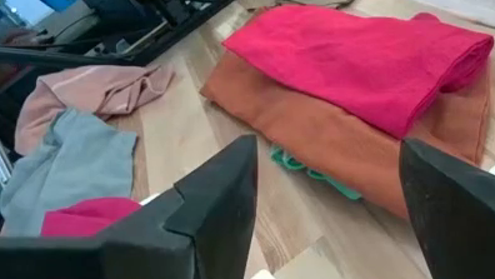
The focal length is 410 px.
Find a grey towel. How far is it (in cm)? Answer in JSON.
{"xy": [76, 169], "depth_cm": 45.8}
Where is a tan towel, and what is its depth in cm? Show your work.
Location: (101, 89)
Endpoints: (18, 122), (156, 66)
Apparent size = √((156 - 18)² + (122 - 66)²) = 149 px
Real size ≈ 23.9 cm
Depth = focal length × real size / apparent size = 410 × 23.9 / 149 = 65.8 cm
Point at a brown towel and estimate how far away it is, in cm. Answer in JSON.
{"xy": [349, 150], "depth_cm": 26.1}
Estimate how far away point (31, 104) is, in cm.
67.0
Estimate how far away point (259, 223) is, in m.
0.308
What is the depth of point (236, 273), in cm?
8.3
